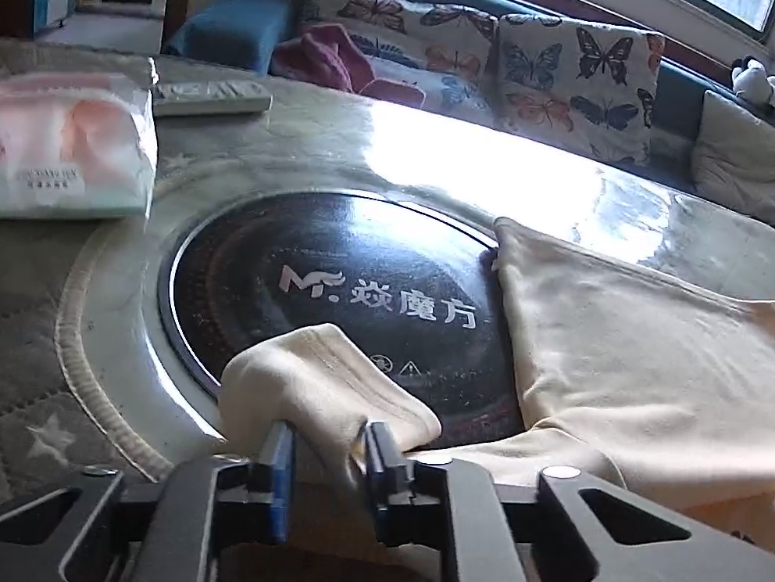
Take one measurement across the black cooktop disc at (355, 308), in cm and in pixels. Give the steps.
Real size ≈ 19.5 cm
Opposite edges: (166, 263), (509, 345)
Size in pixels = sqrt((509 - 166)^2 + (345 - 263)^2) = 353 px
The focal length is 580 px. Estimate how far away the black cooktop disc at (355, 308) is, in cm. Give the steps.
Depth = focal length * real size / size in pixels = 580 * 19.5 / 353 = 32.0 cm
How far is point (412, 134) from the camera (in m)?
0.54
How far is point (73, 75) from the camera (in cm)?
32.0
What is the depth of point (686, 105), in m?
1.81
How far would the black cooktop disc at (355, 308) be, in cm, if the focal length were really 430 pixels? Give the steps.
Depth = focal length * real size / size in pixels = 430 * 19.5 / 353 = 23.8 cm
